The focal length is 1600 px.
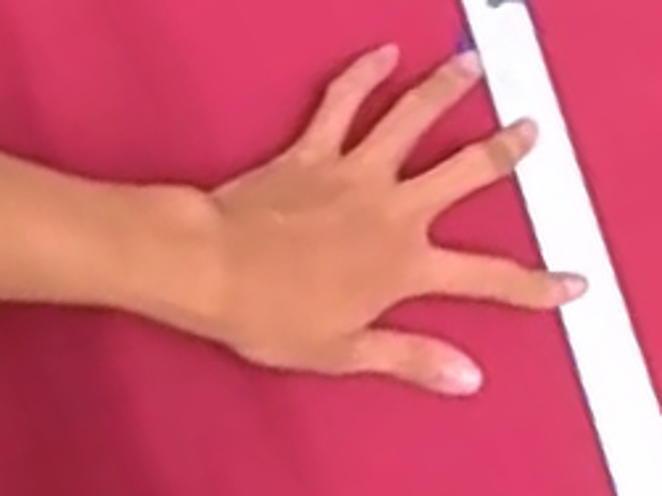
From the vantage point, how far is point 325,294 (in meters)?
0.623

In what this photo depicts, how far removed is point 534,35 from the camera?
0.695m

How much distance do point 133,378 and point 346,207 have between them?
0.136 meters

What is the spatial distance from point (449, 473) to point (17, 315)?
0.207 meters

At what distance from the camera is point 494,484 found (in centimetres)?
66.3

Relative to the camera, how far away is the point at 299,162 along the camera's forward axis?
0.642 m

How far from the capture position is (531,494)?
660mm

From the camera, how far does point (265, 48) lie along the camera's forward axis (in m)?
0.714

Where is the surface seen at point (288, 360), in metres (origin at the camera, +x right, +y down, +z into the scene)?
(-0.016, 0.044, 0.620)

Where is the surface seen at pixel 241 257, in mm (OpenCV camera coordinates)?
(-33, 4, 597)

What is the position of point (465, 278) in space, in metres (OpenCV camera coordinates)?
(0.055, 0.012, 0.652)

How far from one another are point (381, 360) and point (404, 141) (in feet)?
0.293

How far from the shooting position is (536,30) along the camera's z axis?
69.6 cm

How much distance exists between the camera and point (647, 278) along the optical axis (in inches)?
26.55

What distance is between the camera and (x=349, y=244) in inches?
24.71
